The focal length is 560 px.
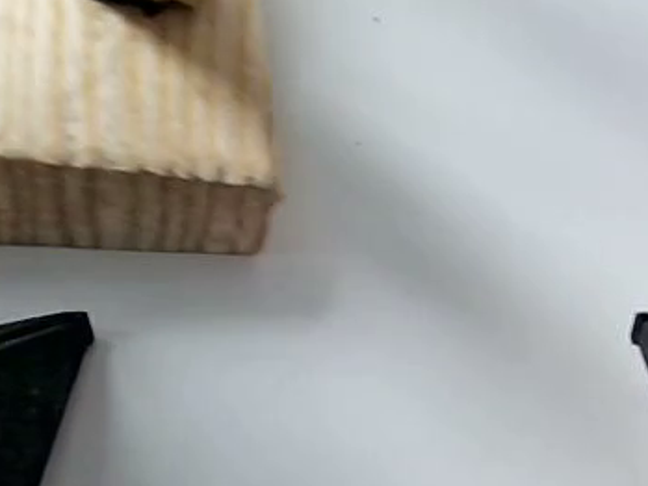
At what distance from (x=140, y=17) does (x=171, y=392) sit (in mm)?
64

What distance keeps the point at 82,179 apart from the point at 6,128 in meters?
0.011

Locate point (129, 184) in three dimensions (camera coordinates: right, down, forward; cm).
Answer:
(-3.0, -0.9, 9.3)

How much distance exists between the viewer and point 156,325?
0.333 ft

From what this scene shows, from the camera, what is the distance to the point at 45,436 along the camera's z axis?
8.5 centimetres

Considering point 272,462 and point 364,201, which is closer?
point 272,462

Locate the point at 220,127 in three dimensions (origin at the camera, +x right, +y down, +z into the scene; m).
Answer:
(-0.017, -0.019, 0.100)

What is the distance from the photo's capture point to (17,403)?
0.079 meters

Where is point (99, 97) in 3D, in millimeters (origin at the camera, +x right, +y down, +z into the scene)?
(-35, -22, 95)

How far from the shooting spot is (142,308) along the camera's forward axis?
10.2 centimetres

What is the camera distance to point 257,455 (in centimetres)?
9.4

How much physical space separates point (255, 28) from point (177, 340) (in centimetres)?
6.0

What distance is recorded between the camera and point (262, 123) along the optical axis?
104 mm

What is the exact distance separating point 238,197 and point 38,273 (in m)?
0.035

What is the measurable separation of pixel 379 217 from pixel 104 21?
0.206 ft

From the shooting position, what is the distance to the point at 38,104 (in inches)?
3.58

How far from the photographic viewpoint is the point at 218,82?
10.4 centimetres

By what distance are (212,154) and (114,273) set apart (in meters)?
0.028

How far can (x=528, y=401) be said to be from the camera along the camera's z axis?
0.117 meters

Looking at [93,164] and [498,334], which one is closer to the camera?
[93,164]
